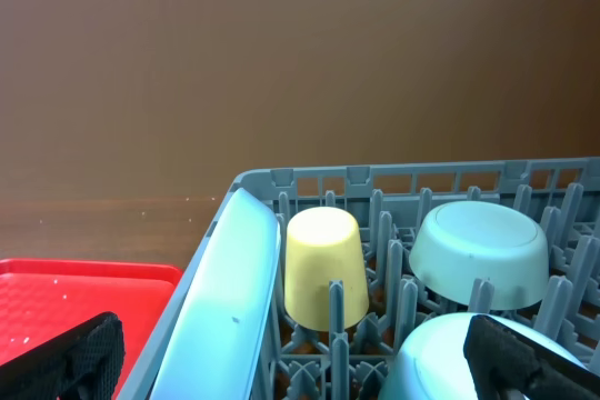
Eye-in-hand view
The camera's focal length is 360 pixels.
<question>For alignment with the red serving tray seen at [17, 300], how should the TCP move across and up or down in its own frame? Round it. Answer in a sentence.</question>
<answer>The gripper should go 32 cm to the left and 20 cm down.</answer>
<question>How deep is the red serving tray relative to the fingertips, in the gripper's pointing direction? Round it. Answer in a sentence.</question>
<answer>I'd say 25 cm.</answer>
